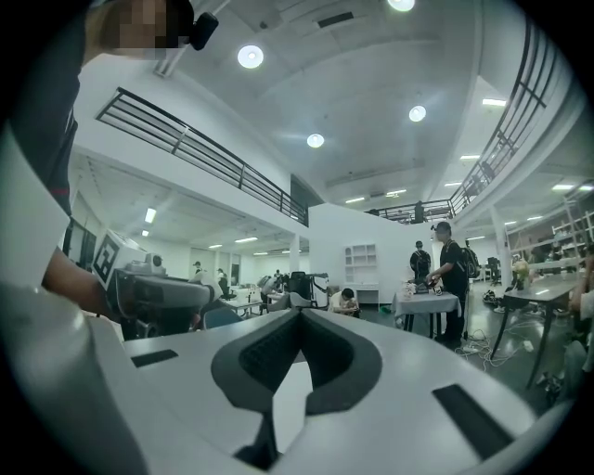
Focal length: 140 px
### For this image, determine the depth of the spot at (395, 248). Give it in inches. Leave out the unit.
173.1

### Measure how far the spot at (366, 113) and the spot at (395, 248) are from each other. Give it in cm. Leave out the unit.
528.9

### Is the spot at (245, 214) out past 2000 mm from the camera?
Yes.

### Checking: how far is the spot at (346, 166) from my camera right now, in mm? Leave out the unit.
6796

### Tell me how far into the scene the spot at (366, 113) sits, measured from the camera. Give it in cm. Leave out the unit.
410.2

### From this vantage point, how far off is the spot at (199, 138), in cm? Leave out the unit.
266.2

